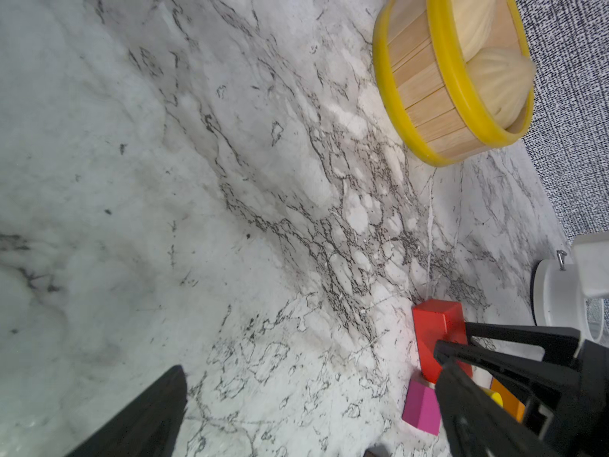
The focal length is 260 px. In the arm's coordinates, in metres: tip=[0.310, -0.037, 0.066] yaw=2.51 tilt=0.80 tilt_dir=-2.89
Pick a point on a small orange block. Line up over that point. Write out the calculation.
Small orange block: pixel (437, 315)
Where the gripper would land: (248, 342)
Gap right in the picture ≈ 0.149 m
Gap up in the picture ≈ 0.003 m
Picture right, in the arm's axes = (cos(yaw), sin(yaw)) = (cos(2.51), sin(2.51)) = (-0.807, 0.590)
Picture up, in the arm's axes = (-sin(yaw), cos(yaw)) = (-0.590, -0.807)
Move = gap right * picture right + gap up * picture up = 0.149 * (-0.807, 0.590) + 0.003 * (-0.590, -0.807) = (-0.122, 0.085) m
Goal = tip + move = (0.310, -0.037) + (-0.122, 0.085) = (0.188, 0.048) m
Distance to move = sqrt((-0.122)^2 + 0.085^2) = 0.149 m
Lined up before moving (within 0.02 m)? 0.149 >= 0.02, so no
